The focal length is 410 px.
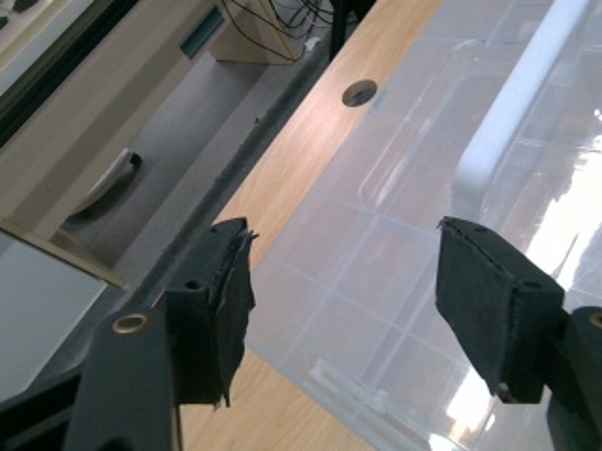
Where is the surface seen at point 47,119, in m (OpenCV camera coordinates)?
(-0.749, -0.315, 1.204)

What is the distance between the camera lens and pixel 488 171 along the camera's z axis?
0.488 ft

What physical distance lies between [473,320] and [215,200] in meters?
1.500

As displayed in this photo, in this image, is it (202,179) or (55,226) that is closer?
(55,226)

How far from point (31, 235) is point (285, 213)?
3.647 ft

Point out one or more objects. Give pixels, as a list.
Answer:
- lid [563, 141]

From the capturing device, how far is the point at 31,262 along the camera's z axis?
4.120ft

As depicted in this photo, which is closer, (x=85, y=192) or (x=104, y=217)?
(x=85, y=192)

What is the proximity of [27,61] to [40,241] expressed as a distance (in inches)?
20.85

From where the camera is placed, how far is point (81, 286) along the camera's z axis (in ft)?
4.573

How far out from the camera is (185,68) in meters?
1.467

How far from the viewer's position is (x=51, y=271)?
1305mm

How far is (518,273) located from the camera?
7.3cm

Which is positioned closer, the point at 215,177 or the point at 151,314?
the point at 151,314

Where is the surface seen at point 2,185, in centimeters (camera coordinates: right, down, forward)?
(-85.8, -11.6, 117.0)

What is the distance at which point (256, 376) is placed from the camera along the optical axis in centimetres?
39.5

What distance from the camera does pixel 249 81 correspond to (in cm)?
186.1

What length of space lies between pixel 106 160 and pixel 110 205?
56.0 centimetres
